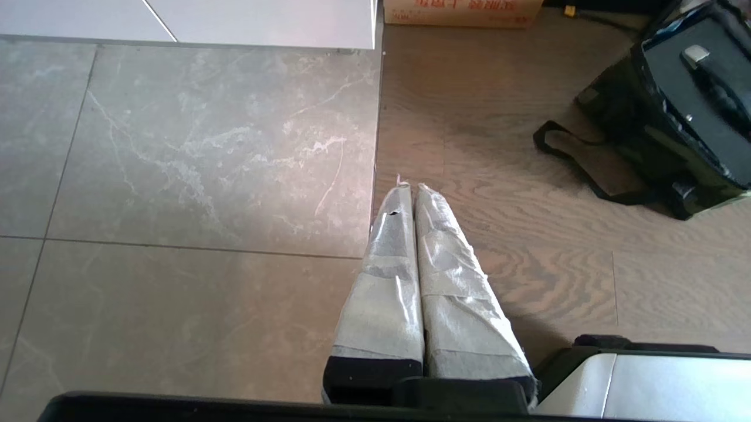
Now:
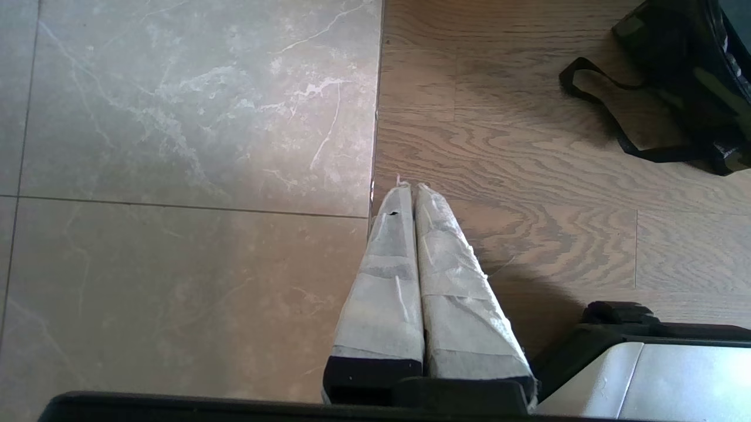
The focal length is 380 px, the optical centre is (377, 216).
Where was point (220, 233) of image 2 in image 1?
[230, 273]
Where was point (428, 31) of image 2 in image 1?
[419, 99]
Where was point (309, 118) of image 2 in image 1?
[315, 171]
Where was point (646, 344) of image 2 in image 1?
[619, 355]
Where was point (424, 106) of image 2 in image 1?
[417, 161]
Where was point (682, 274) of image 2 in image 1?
[660, 311]
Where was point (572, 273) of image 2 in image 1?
[558, 310]
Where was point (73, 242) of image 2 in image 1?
[89, 281]
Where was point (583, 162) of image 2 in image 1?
[560, 208]
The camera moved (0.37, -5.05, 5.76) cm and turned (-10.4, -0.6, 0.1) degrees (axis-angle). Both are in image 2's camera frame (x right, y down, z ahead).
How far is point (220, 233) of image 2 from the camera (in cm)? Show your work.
Match in image 1: (230, 273)
Lens distortion: small
With the camera's turn undone = (230, 273) rotated by (10.4, 0.6, -0.1) degrees = (236, 204)
Parallax in y = 204 - 233 = -29 px
Pixels from centre = 204 - 216 = -12 px
Depth = (focal length × move down - pixels from centre × move ahead) / parallax = (380 × (-5.05) - (-12) × 5.76) / (-29) = (-1919 - (-69.12)) / (-29) = -1849.88 / (-29) = 63.8 cm
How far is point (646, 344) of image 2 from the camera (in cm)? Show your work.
Match in image 1: (619, 355)
Lens distortion: small
With the camera's turn undone = (619, 355) rotated by (10.4, 0.6, -0.1) degrees = (613, 281)
Parallax in y = 281 - 344 = -63 px
Pixels from centre = 281 - 216 = 65 px
Depth = (focal length × move down - pixels from centre × move ahead) / parallax = (380 × (-5.05) - 65 × 5.76) / (-63) = (-1919 - 374.4) / (-63) = -2293.4 / (-63) = 36.4 cm
